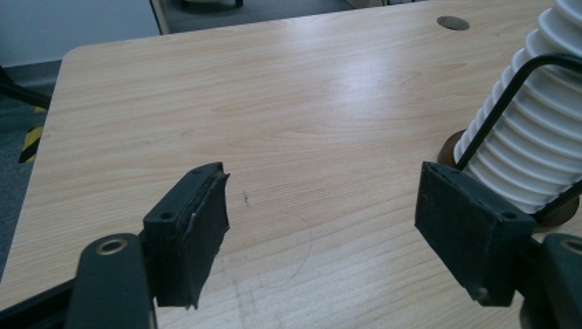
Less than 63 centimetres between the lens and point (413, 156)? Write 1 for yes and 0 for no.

1

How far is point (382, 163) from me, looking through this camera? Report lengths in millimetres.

269 millimetres

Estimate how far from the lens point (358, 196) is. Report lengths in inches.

9.7 inches

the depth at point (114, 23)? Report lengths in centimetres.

117.8 centimetres

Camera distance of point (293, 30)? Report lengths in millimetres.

426 millimetres

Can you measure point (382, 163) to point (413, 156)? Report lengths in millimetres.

33 millimetres

